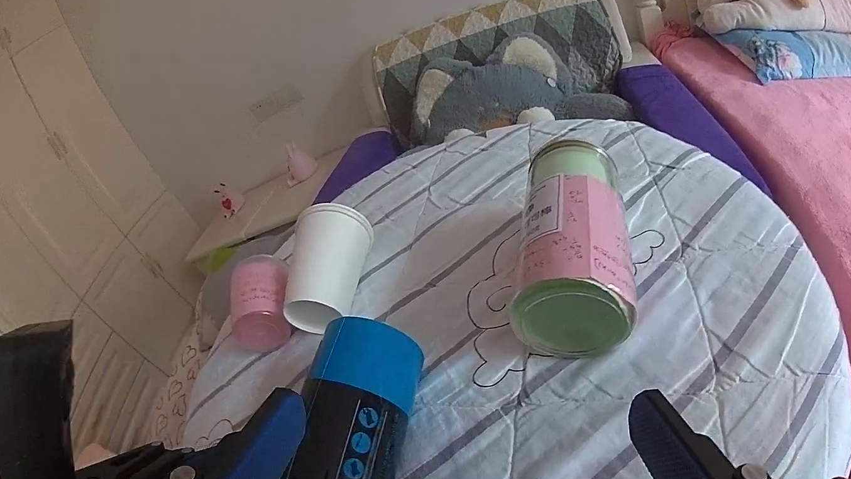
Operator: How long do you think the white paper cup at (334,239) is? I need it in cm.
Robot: 10.8 centimeters
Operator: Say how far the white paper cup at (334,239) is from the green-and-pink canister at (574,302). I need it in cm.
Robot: 20.4 centimeters
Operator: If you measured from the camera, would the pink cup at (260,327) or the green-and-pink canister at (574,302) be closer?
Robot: the green-and-pink canister
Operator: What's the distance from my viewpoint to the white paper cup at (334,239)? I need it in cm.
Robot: 29.9 centimeters
